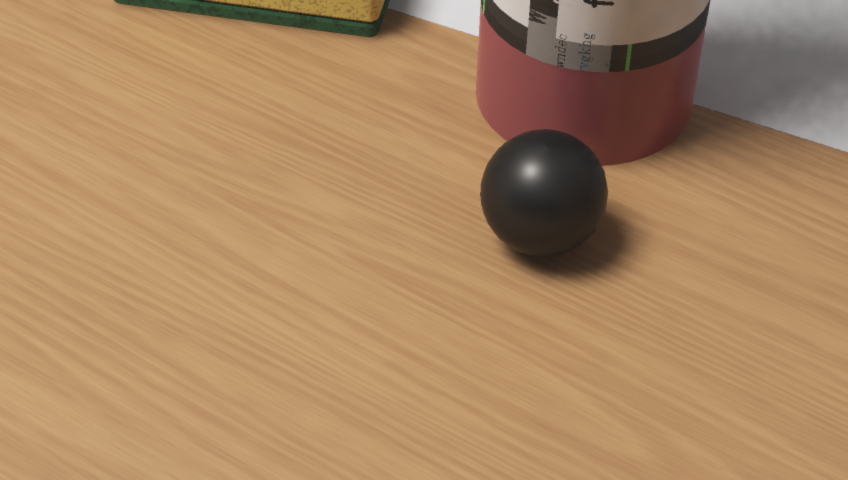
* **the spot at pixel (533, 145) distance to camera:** 53 cm
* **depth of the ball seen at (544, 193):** 52 cm
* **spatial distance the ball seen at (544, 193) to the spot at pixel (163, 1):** 19 cm
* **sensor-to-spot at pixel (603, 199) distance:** 53 cm
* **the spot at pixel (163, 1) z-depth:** 63 cm
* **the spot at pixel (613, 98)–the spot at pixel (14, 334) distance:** 20 cm
